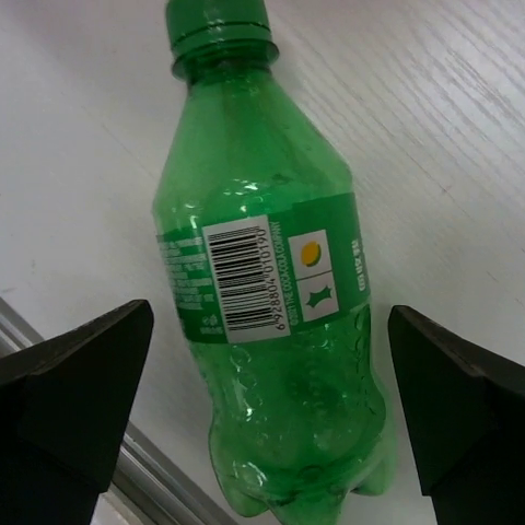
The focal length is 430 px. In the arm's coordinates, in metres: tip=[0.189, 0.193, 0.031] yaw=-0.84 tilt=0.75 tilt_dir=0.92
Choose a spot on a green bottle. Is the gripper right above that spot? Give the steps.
Green bottle: pixel (264, 327)
Where the gripper would land: (268, 316)
Offset right in the image ~ 0.006 m
Offset up in the image ~ 0.005 m (measured in the arm's xy plane; from this camera angle, the point appears below the landing spot)
Image right, in the arm's axes = (cos(yaw), sin(yaw)) = (cos(-0.84), sin(-0.84)) = (0.667, -0.745)
Image up, in the arm's axes = (-sin(yaw), cos(yaw)) = (0.745, 0.667)
Move = offset right * image right + offset up * image up = 0.006 * (0.667, -0.745) + 0.005 * (0.745, 0.667) = (0.008, -0.001) m
New position = tip + move = (0.189, 0.193) + (0.008, -0.001) = (0.197, 0.192) m
Distance to move = sqrt(0.008**2 + (-0.001)**2) = 0.008 m
Lined up (within 0.02 m)? 0.008 < 0.02, so yes
